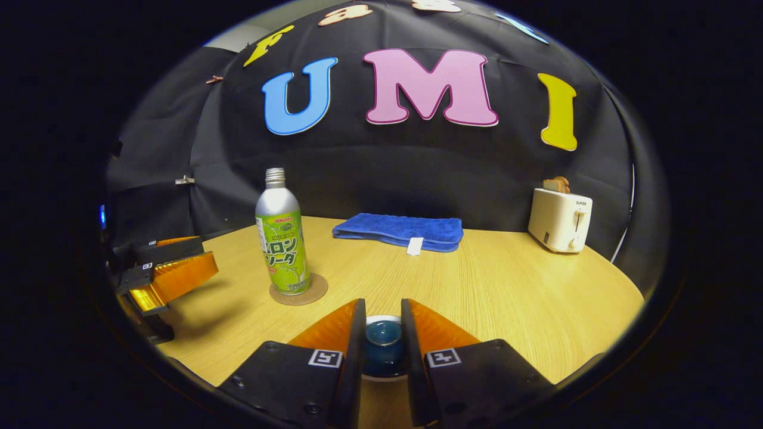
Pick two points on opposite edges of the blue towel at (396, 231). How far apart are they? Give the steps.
Physical span ≈ 37.3 cm
Edge pixels: (334, 228), (462, 235)
Apparent span = √((462 - 334)² + (235 - 228)²) = 128 px
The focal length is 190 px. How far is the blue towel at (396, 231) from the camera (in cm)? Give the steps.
Distance = focal length · physical span / apparent span = 190 · 37.3 / 128 = 55.4 cm
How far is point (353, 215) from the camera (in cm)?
69.8
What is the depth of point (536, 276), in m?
0.267
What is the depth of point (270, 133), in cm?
57.4
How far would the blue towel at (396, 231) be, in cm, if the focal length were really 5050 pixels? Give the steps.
Distance = focal length · physical span / apparent span = 5050 · 37.3 / 128 = 1471.6 cm
